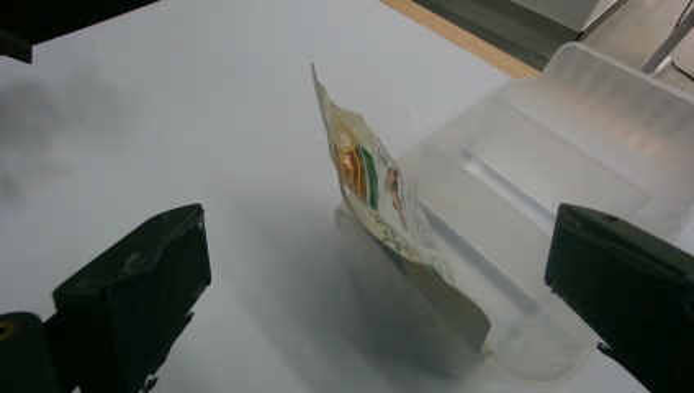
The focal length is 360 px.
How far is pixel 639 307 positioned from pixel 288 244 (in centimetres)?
23.0

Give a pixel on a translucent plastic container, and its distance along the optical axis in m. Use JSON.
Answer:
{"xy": [555, 164], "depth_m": 0.270}

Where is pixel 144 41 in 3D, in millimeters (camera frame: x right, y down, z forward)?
(-235, -180, 411)

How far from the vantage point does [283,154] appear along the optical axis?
0.323 meters

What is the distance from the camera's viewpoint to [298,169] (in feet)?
1.029

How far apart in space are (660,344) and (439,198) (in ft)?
0.729

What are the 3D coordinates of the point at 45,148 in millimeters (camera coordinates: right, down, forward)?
(-276, -44, 324)

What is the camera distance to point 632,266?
0.067 metres

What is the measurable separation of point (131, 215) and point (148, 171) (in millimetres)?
45

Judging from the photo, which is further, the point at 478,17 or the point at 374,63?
the point at 478,17

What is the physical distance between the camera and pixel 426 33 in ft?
1.401

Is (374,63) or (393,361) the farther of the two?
(374,63)

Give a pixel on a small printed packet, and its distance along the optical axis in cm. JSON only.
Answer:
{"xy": [372, 189], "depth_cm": 17.4}

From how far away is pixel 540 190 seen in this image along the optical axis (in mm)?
293

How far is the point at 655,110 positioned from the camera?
0.834 ft

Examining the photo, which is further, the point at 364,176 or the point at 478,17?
the point at 478,17

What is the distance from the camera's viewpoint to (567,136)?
318 millimetres

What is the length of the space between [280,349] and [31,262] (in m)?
0.200

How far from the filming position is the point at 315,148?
0.328 meters
